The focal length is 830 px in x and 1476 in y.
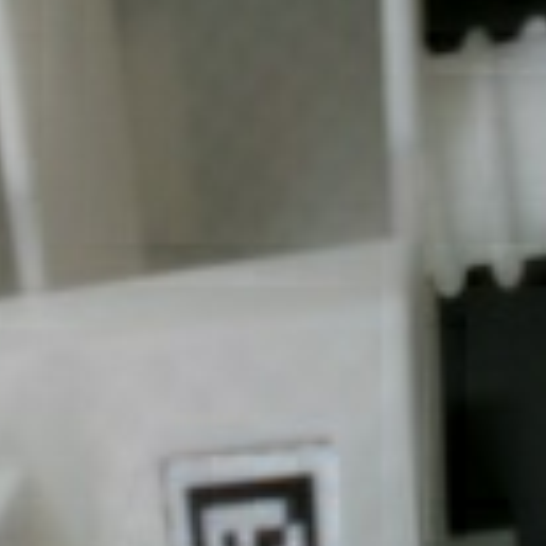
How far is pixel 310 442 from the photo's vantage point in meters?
0.120

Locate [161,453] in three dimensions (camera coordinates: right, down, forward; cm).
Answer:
(-1.6, 1.5, 12.6)

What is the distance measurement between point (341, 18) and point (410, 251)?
5.0 centimetres

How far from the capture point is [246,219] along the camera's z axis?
173 millimetres

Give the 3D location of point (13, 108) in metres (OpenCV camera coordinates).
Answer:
(-0.040, -0.015, 0.135)

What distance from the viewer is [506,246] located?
12.3 centimetres

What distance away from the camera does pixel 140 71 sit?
0.169 meters

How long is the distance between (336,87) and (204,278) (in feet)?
0.163

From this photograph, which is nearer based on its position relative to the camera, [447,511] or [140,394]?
[140,394]

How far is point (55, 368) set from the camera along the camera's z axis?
126 mm

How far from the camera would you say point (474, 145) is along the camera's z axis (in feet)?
0.397

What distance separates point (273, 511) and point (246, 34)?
6.1cm

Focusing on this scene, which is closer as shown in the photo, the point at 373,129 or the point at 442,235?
the point at 442,235

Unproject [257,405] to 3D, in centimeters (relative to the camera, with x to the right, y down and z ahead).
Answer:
(-0.2, 1.1, 12.1)

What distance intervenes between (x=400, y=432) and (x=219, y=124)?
6.6 centimetres

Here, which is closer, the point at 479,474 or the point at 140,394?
the point at 140,394

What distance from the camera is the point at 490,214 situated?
0.399 feet

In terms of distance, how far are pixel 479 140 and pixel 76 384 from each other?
6.2cm

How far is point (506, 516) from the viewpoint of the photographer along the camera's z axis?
180mm

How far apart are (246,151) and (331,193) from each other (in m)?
0.018

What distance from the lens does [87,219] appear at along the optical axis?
0.511 feet
